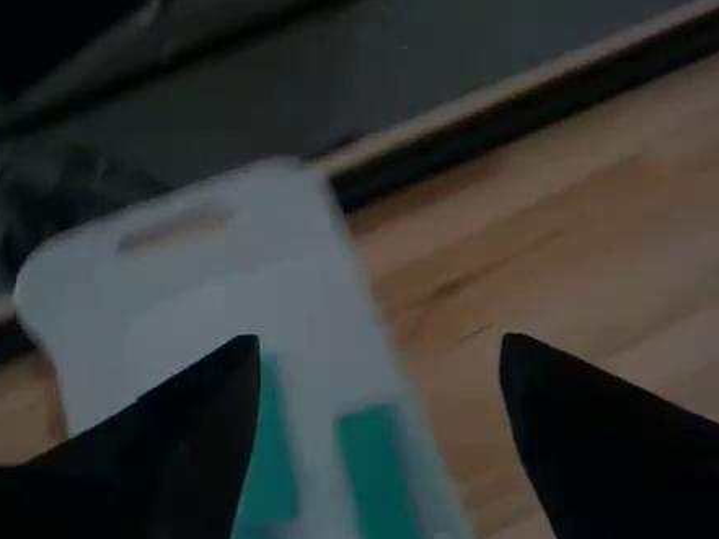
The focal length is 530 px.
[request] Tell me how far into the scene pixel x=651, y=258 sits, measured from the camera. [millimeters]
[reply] 293 millimeters
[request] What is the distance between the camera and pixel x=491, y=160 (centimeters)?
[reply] 31.8 centimeters
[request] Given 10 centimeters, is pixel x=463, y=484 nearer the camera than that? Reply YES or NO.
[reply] NO
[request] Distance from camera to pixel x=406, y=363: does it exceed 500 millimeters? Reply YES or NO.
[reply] NO
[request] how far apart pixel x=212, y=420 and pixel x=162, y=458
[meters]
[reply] 0.016 meters
